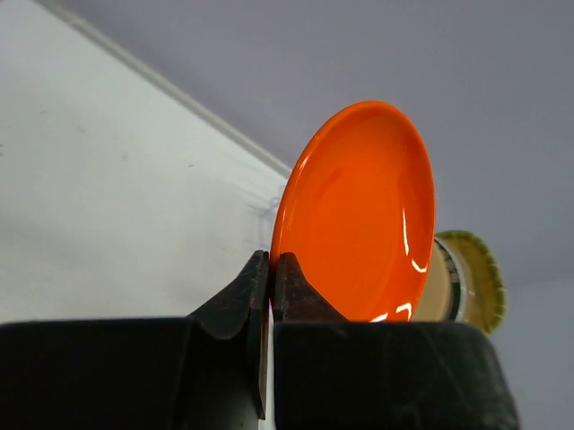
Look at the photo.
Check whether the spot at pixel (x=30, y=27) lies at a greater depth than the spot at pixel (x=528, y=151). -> No.
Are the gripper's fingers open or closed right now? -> Closed, or nearly so
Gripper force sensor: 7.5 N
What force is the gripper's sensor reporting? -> The gripper force sensor reads 7.5 N.
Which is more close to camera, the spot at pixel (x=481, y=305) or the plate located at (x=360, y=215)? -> plate located at (x=360, y=215)
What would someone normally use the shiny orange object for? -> Serving or holding food
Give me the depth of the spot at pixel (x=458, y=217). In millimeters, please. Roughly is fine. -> 730
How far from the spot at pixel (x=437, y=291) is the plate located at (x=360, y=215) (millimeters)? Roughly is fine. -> 285
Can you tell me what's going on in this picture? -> A black gripper is in front of a shiny orange dish that looks to be held by its rim. Behind it are a pale surface with a few faint marks, a plain grey area, and some blurry rounded things in beige and yellow.
